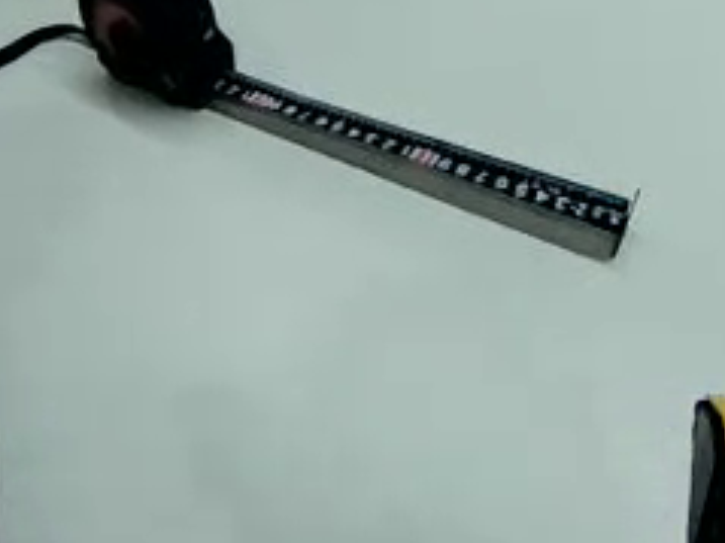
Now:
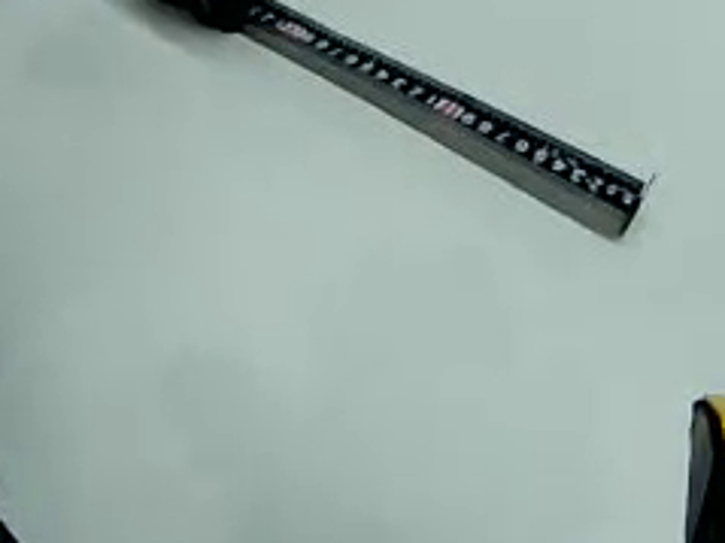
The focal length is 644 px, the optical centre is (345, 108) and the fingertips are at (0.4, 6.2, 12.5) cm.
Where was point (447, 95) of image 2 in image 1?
[420, 144]
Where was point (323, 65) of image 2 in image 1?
[293, 129]
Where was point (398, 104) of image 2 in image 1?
[373, 159]
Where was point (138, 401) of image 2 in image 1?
[138, 467]
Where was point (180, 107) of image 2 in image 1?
[153, 185]
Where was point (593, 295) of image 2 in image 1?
[585, 316]
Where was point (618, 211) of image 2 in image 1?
[606, 233]
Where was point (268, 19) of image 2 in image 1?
[233, 92]
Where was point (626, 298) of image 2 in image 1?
[620, 315]
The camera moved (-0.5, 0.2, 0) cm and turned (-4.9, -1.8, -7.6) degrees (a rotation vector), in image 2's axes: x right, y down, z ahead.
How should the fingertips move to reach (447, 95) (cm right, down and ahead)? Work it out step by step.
Same point in image 1: (420, 144)
Lens distortion: small
With the camera's turn undone = (420, 144) rotated by (4.9, 1.8, 7.6) degrees = (439, 100)
Disparity in x = 439 - 447 = -8 px, too small to triangulate
Depth: about 31.7 cm
Right of the camera = (x - centre x) * depth / focal length = (447 - 345) * 31.7 / 644 = 5.0 cm
Down from the camera = (y - centre y) * depth / focal length = (95 - 108) * 31.7 / 644 = -0.6 cm
From the fingertips = (right, down, depth) - fingertips = (5.0, -0.6, 31.7) - (0.4, 6.2, 12.5) = (4.6, -6.8, 19.2) cm
Would closing now pinch that exact spot? no
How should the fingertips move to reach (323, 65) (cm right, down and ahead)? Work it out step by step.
Same point in image 1: (293, 129)
Lens distortion: small
With the camera's turn undone = (293, 129) rotated by (4.9, 1.8, 7.6) degrees = (315, 68)
Disparity in x = 315 - 323 = -8 px, too small to triangulate
Depth: about 33.9 cm
Right of the camera = (x - centre x) * depth / focal length = (323 - 345) * 33.9 / 644 = -1.2 cm
Down from the camera = (y - centre y) * depth / focal length = (65 - 108) * 33.9 / 644 = -2.3 cm
From the fingertips = (right, down, depth) - fingertips = (-1.2, -2.3, 33.9) - (0.4, 6.2, 12.5) = (-1.6, -8.5, 21.4) cm
Would closing now pinch that exact spot? no
